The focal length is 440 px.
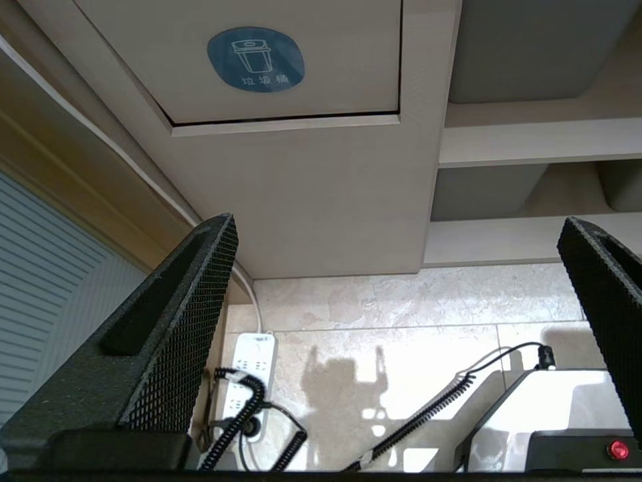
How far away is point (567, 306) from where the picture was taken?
3.088 ft

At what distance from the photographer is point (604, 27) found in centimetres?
52.9

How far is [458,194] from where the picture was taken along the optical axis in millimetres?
911

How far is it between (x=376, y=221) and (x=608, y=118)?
407 millimetres

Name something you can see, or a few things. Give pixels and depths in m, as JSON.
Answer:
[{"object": "power strip", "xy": [254, 351], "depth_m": 0.992}]

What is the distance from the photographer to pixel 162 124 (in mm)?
551

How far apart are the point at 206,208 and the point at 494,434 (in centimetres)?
58.2

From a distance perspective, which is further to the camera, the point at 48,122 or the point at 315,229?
the point at 315,229

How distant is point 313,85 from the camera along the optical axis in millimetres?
506

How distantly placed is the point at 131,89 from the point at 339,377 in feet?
2.33

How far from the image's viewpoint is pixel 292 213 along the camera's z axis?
759mm

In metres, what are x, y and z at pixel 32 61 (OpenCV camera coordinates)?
(-0.265, -0.166, 0.430)

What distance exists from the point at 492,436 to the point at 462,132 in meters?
0.47

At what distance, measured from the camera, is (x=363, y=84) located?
1.645ft

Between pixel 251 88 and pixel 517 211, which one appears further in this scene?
pixel 517 211

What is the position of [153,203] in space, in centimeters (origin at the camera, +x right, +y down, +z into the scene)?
(-23.8, -5.3, 65.0)

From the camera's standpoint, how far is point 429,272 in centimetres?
102.9

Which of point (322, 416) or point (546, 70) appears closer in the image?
point (546, 70)
